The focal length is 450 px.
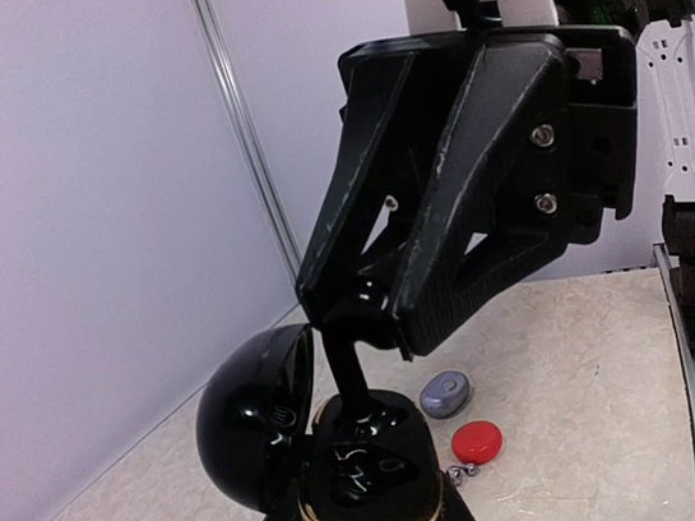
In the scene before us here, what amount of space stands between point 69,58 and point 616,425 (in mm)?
908

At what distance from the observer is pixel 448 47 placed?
0.398 feet

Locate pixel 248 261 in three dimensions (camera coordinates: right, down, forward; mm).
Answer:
(-205, 1, 914)

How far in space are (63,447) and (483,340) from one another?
63.2 centimetres

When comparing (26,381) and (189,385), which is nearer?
(26,381)

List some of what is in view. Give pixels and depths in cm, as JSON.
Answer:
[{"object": "black charging case", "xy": [373, 475], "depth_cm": 7.4}, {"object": "black earbud", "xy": [347, 379], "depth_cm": 9.4}]

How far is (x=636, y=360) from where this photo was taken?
1.365 ft

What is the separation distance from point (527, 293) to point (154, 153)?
67.8cm

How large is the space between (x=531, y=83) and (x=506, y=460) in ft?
1.204

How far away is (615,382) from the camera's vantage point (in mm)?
402

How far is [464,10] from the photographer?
12.7cm

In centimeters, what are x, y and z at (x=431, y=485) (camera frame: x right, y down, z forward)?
(1.4, 3.8, 6.9)

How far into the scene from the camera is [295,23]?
789mm

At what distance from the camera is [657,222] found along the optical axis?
0.623 metres

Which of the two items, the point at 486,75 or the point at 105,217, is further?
the point at 105,217

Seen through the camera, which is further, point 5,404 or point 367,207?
point 5,404

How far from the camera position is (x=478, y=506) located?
1.083 feet

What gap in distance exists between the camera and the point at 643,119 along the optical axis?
22.57 inches
